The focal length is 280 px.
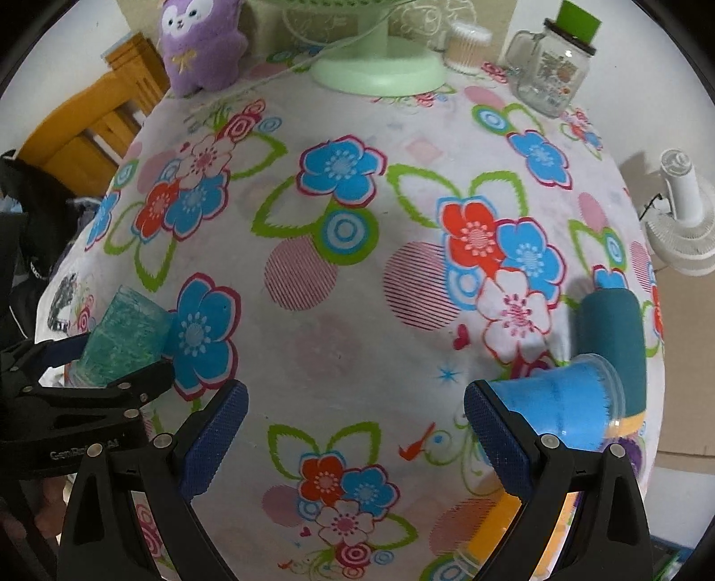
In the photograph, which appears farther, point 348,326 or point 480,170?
point 480,170

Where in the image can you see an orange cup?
(492, 532)

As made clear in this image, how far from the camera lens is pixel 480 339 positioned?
0.578ft

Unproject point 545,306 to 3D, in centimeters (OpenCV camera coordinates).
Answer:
(14.9, 0.1, 18.0)

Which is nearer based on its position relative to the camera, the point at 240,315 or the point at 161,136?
the point at 240,315

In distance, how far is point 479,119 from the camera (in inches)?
8.94

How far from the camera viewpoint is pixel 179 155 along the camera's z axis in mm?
229

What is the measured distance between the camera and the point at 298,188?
0.21 metres

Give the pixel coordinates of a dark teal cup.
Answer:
[612,331]

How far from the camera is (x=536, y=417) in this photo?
0.11 metres

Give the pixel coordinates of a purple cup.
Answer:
(635, 456)

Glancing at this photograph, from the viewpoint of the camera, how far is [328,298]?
0.19m

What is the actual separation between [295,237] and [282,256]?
0.02m

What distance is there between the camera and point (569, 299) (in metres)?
0.18

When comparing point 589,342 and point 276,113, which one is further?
point 276,113

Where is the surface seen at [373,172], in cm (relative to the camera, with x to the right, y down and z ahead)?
(1.5, -10.9, 20.7)

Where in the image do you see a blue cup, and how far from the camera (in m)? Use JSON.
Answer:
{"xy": [559, 407], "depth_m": 0.110}

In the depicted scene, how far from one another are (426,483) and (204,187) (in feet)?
1.00

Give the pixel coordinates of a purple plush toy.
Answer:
[201, 45]

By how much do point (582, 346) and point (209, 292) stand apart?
29.1 centimetres

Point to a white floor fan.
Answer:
(684, 228)

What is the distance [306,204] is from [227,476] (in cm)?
21.6

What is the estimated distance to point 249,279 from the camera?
191 millimetres
